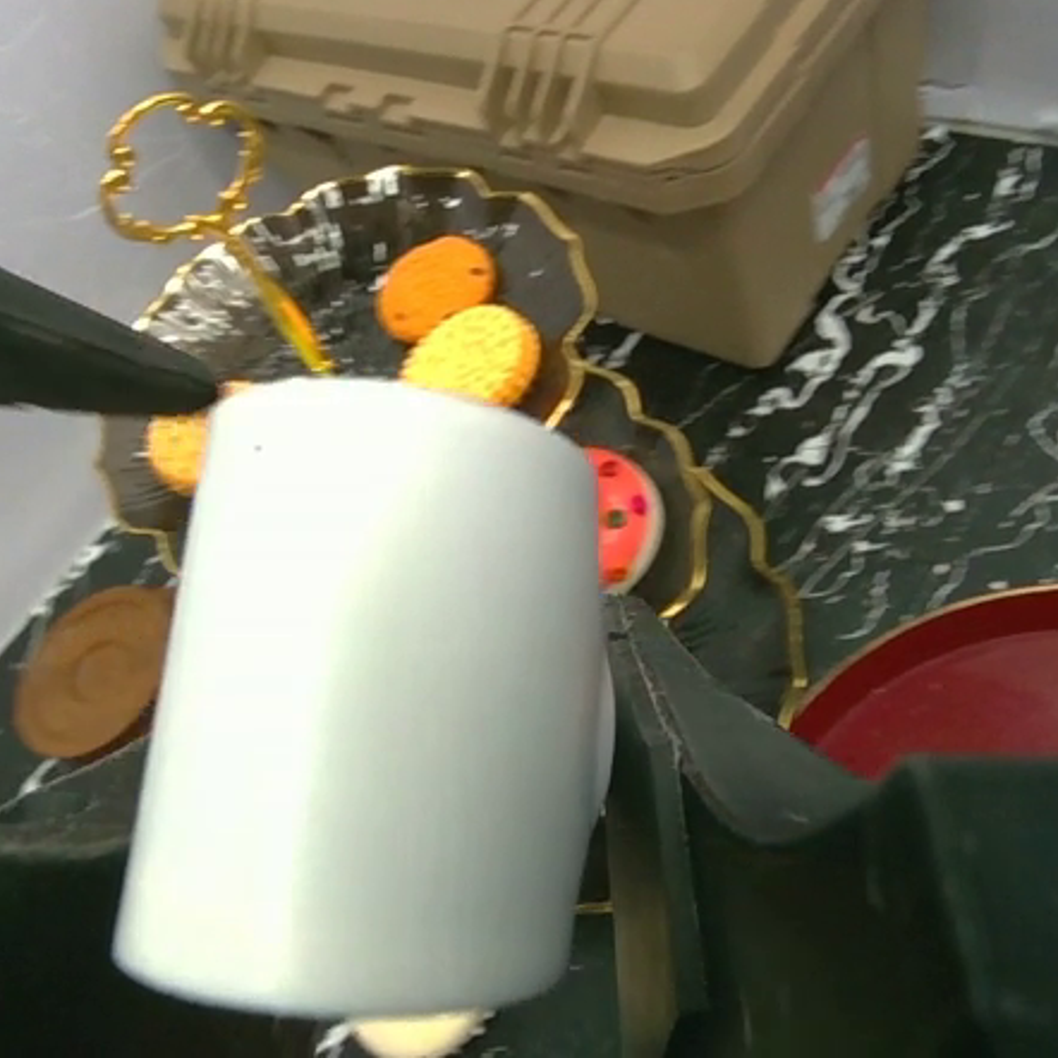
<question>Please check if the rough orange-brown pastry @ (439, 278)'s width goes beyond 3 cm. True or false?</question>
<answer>true</answer>
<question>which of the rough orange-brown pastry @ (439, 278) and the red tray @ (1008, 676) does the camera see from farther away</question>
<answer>red tray</answer>
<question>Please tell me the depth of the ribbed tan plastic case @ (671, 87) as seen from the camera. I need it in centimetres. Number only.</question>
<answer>43.7</answer>
